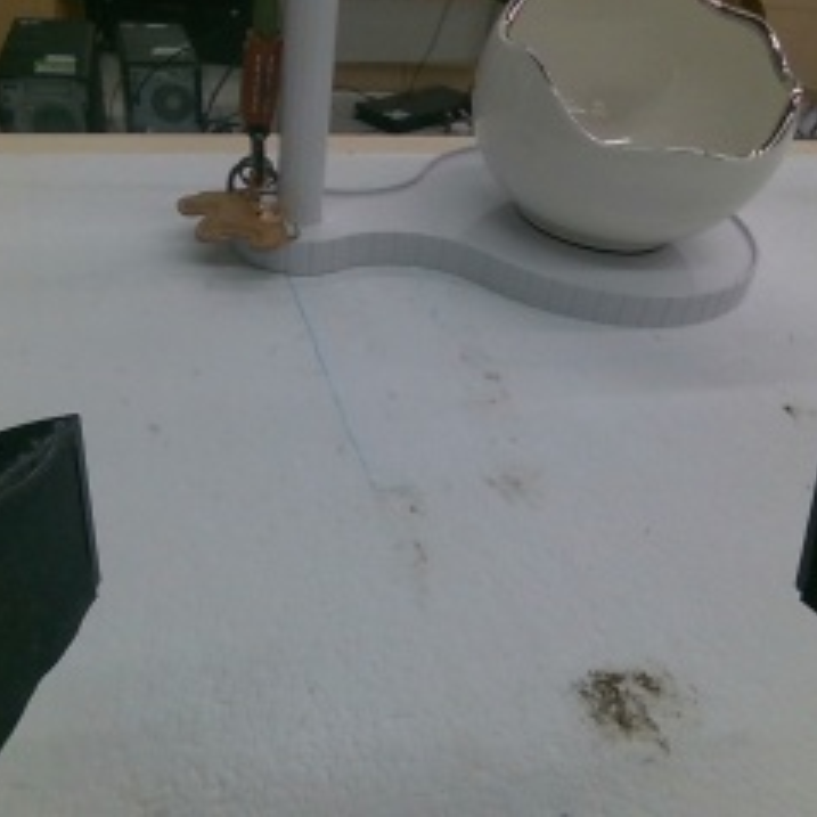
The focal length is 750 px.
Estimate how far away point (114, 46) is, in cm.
161.5
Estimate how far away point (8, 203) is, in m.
0.34
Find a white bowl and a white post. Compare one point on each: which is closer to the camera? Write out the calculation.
White bowl: at (637, 90), depth: about 36.8 cm
White post: at (299, 138), depth: about 30.0 cm
Comparison: 30.0 < 36.8
Closer to the camera: white post
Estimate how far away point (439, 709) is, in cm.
17.3
